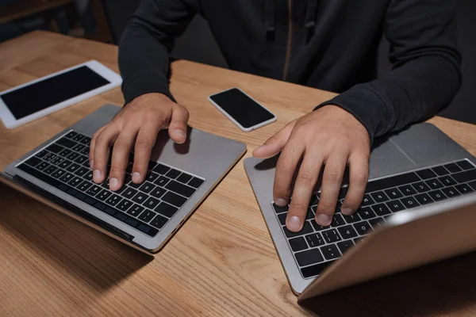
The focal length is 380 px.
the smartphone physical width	6.0 cm
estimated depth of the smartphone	72.2 cm
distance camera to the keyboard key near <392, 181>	52.3 cm
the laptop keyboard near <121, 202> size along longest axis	24.1 cm
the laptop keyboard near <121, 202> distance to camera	53.4 cm
